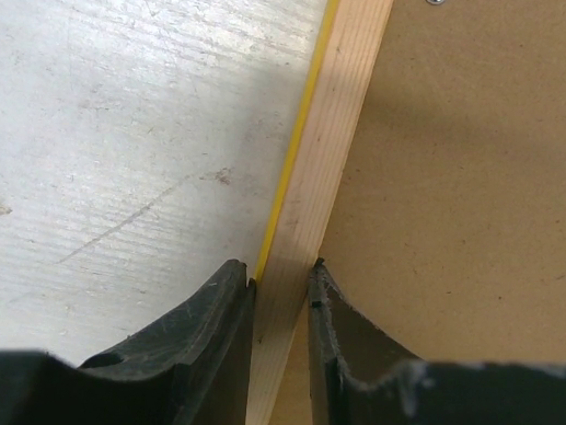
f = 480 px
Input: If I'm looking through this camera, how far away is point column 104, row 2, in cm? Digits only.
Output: 13.9
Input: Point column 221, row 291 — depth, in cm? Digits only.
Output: 11.0
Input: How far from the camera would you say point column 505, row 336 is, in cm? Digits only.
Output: 16.6
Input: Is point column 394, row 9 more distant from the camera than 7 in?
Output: no
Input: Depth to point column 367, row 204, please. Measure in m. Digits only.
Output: 0.154
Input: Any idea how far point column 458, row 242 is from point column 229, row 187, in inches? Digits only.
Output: 3.1
